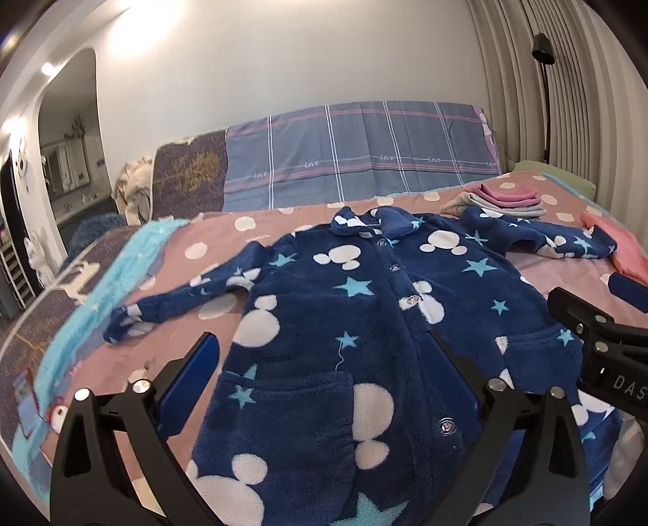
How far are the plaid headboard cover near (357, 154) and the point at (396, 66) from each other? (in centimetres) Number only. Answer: 70.0
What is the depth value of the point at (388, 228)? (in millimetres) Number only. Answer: 477
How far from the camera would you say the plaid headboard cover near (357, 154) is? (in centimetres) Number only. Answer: 108.4
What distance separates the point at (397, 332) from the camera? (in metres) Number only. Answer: 0.241
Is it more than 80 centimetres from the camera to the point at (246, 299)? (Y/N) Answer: N
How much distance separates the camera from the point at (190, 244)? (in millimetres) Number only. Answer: 686
